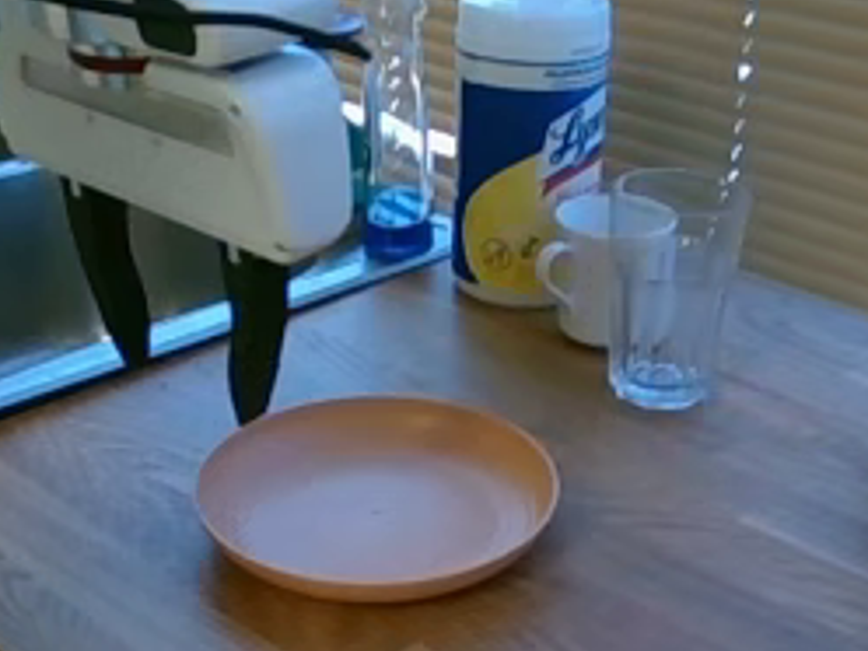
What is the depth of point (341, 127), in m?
0.539
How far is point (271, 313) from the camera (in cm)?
60.6
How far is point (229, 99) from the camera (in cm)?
51.4
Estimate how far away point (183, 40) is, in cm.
50.5
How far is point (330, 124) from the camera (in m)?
0.534
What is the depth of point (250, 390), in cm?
62.3
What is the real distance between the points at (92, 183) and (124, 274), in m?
0.049
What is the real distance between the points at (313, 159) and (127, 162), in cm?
10.1
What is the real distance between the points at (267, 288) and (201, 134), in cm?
7.4
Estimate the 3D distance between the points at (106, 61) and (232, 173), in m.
0.069
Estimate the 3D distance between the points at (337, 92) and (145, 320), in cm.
19.2
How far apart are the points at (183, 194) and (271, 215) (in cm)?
5.4
